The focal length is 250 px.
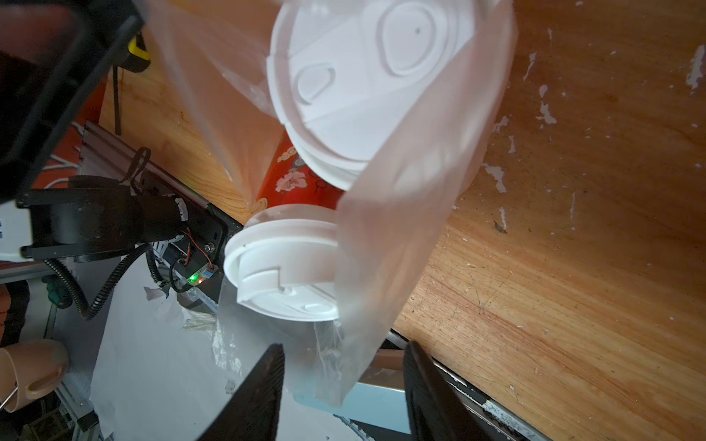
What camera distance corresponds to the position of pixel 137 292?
0.433 m

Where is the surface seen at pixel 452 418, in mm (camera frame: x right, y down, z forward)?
(27, 47, 62)

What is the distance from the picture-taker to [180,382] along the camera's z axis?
1.311 ft

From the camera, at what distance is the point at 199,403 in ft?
1.260

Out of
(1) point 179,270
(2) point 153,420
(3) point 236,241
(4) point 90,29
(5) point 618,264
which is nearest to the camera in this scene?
(4) point 90,29

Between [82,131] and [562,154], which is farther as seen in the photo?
[82,131]

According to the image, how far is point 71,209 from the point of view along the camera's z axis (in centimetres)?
23.6

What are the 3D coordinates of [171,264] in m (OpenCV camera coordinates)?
(-0.279, 0.074, 0.396)

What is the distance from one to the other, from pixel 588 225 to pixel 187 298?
49.5cm

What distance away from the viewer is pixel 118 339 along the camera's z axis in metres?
0.459

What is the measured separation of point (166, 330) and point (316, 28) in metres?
0.488

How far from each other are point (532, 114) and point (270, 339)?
27.8 cm

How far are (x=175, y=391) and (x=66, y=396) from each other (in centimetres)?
36.7

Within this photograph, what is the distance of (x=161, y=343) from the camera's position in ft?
1.352

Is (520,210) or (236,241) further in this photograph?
(520,210)

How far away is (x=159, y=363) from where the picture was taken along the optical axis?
41.8 centimetres

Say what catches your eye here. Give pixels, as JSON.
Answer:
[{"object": "clear bag", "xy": [400, 214]}]

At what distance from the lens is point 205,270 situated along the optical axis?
35.7cm
